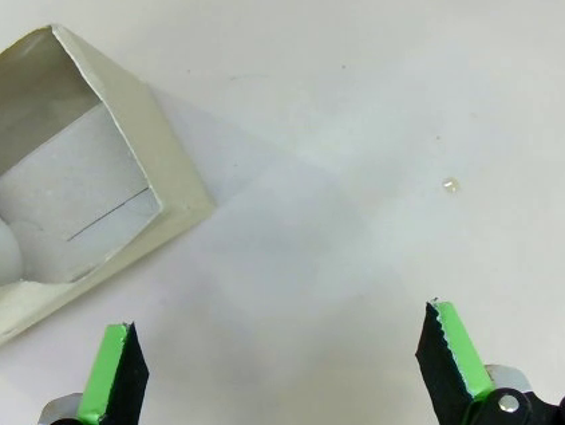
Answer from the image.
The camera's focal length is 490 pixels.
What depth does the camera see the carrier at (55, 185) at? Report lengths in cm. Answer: 25.2 centimetres
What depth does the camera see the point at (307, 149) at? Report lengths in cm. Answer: 24.1 centimetres
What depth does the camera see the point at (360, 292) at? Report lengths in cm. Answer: 23.6 centimetres
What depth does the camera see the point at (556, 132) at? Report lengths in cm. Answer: 23.0 centimetres
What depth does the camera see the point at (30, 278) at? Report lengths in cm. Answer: 25.1 centimetres
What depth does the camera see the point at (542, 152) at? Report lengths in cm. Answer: 23.0 centimetres
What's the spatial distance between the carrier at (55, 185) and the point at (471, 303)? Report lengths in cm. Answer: 23.2 centimetres
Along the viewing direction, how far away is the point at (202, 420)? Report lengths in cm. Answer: 24.0 centimetres
